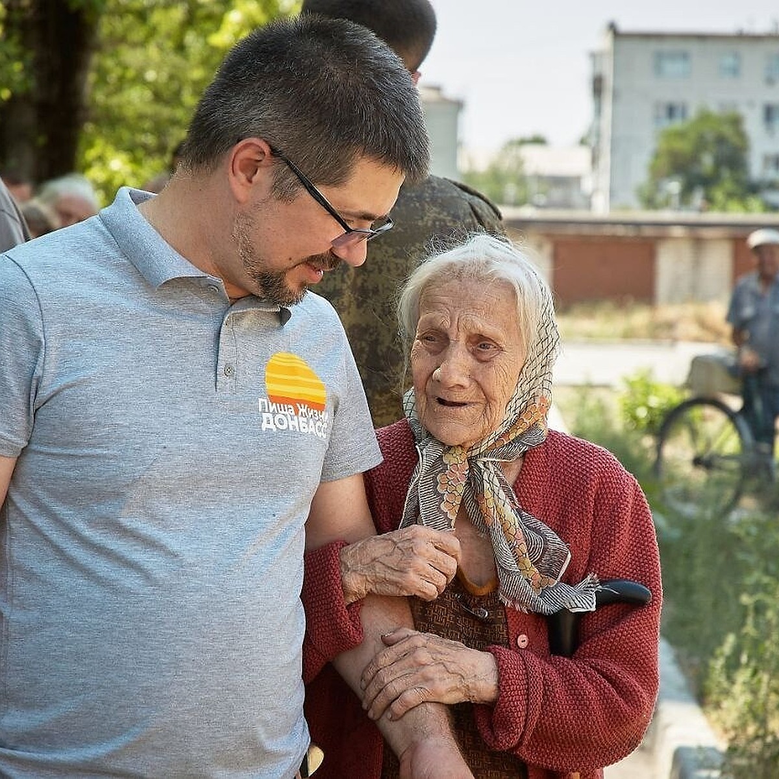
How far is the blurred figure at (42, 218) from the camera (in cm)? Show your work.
Edges: (32, 199), (46, 234)
Physical size ≈ 20.2 cm
Size in the image = √((46 − 32)² + (234 − 199)²) = 38 px
Focal length ≈ 1240 px
Depth = focal length × physical size ÷ size in the image = 1240 × 20.2 ÷ 38 = 659.2 cm
